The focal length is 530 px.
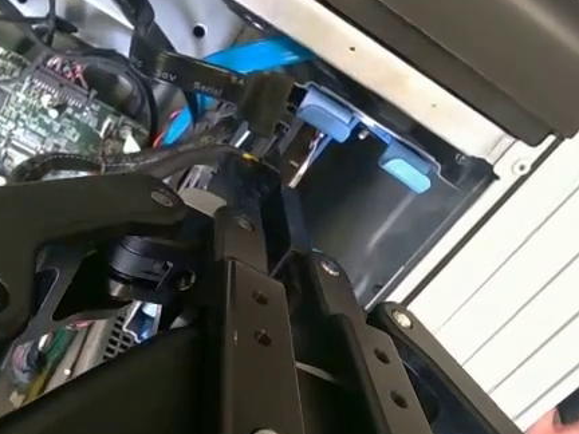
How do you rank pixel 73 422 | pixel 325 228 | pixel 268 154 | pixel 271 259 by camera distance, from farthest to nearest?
1. pixel 325 228
2. pixel 268 154
3. pixel 271 259
4. pixel 73 422

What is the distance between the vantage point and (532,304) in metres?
0.40

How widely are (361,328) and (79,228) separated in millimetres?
55

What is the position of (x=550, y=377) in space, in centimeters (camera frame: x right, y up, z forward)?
(20.2, -12.5, 43.4)

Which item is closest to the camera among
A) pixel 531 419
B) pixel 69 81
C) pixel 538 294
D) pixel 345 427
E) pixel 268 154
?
pixel 345 427

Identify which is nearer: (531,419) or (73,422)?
(73,422)

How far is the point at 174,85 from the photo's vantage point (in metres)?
0.12

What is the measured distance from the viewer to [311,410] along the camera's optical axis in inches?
3.39

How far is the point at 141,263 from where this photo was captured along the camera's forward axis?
0.344ft

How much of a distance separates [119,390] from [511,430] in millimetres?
71

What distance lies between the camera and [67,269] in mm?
92

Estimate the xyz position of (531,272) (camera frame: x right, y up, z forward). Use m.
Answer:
(0.165, -0.038, 0.382)

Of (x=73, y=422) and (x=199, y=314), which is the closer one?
(x=73, y=422)

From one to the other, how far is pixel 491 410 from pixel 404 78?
8.5 centimetres

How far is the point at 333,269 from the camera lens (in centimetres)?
12.7

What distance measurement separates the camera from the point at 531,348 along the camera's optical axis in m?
0.42

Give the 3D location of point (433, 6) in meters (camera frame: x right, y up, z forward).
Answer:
(0.036, 0.053, 0.137)

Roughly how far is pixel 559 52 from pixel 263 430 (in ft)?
0.42

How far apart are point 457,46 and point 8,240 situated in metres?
0.12

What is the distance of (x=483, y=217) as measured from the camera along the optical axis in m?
0.17

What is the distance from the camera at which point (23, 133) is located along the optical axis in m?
0.29

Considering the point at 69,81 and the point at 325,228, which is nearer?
the point at 325,228

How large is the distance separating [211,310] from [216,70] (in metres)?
0.06
